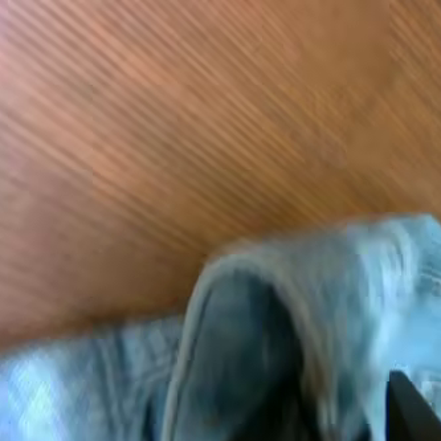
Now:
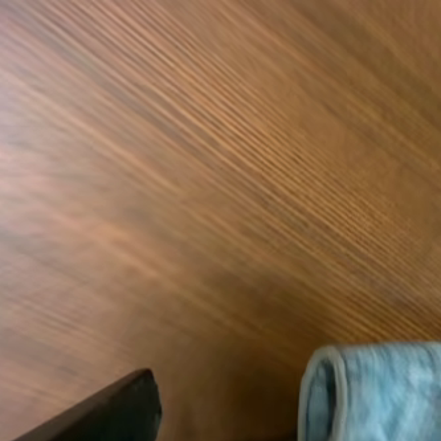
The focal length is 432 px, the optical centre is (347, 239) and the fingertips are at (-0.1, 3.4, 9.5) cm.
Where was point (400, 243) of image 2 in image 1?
[335, 88]
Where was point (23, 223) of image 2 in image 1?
out of view
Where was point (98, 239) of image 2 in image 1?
out of view
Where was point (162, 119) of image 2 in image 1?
out of view
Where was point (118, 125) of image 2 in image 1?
out of view
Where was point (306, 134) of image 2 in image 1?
out of view
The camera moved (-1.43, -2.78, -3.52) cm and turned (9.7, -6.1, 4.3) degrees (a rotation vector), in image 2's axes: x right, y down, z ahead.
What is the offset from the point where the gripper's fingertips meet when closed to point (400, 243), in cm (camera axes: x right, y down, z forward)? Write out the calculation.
Same point in image 1: (335, 88)
Lens distortion: small
With the camera's turn undone = (335, 88) rotated by (-9.7, 6.1, -4.3) degrees = (372, 166)
Shift in y = 166 − 243 = -77 px
Pixels from centre = 166 − 239 = -73 px
Depth = (focal length × move down − pixels from centre × move ahead) ÷ shift = (432 × (-2.78) − (-73) × (-3.52)) ÷ (-77) = (-1200.96 − 256.96) ÷ (-77) = -1457.92 ÷ (-77) = 18.9 cm
Right of the camera = (x − centre x) × depth ÷ focal length = (400 − 347) × 18.9 ÷ 432 = 2.3 cm
Down from the camera = (y − centre y) × depth ÷ focal length = (243 − 239) × 18.9 ÷ 432 = 0.2 cm
Offset = (right, down, depth) − fingertips = (2.3, 0.2, 18.9) − (-0.1, 3.4, 9.5) = (2.4, -3.2, 9.4) cm
Is that point where the fingertips would close? no
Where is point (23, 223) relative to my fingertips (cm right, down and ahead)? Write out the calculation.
Same point in image 1: out of view, so can't triangulate
Estimated depth ≈ 12.6 cm
Right of the camera ≈ -9.6 cm
Down from the camera ≈ -0.5 cm
Offset = (right, down, depth) − fingertips = (-9.6, -0.5, 12.6) − (-0.1, 3.4, 9.5) = (-9.5, -3.9, 3.1) cm
Is that point where the fingertips would close? no
